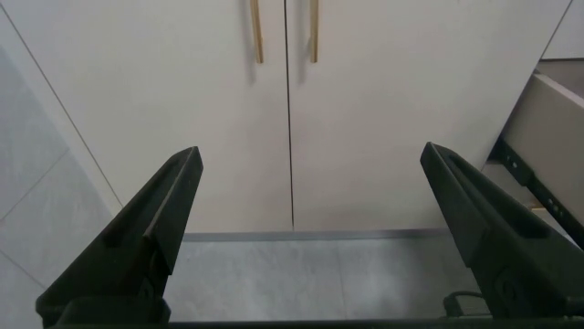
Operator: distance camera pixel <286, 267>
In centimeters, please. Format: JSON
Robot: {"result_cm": 73.8}
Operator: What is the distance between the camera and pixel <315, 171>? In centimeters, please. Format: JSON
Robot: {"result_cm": 54.4}
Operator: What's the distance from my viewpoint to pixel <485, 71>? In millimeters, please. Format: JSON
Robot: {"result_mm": 425}
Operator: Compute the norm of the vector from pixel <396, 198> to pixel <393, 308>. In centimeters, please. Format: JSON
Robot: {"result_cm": 27.0}
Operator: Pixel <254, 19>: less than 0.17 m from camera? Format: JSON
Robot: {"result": false}
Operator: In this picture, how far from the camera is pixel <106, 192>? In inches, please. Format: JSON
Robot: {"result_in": 23.9}
